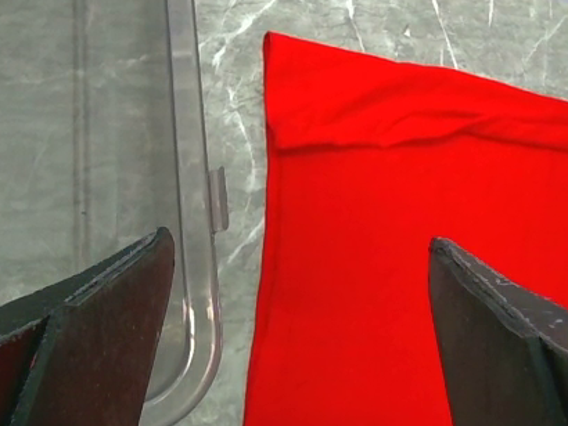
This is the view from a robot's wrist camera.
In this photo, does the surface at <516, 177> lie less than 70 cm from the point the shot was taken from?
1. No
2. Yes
2. Yes
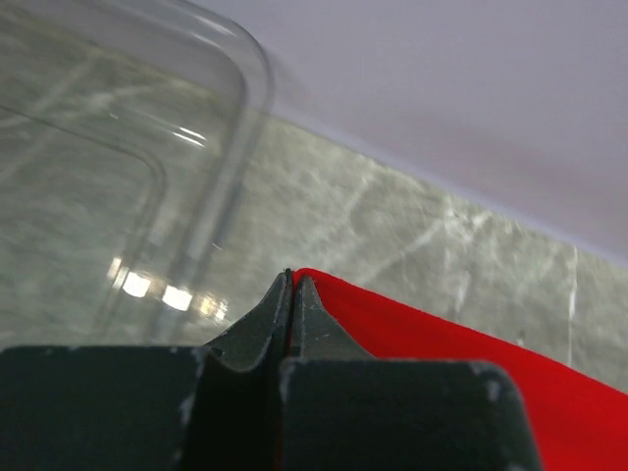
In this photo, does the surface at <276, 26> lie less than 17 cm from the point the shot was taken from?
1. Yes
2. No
2. No
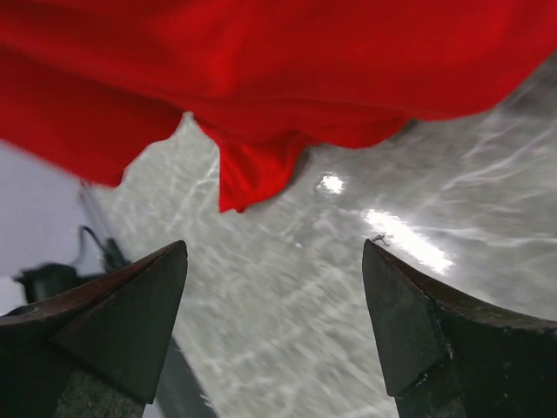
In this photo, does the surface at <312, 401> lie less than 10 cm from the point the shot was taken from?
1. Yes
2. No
2. No
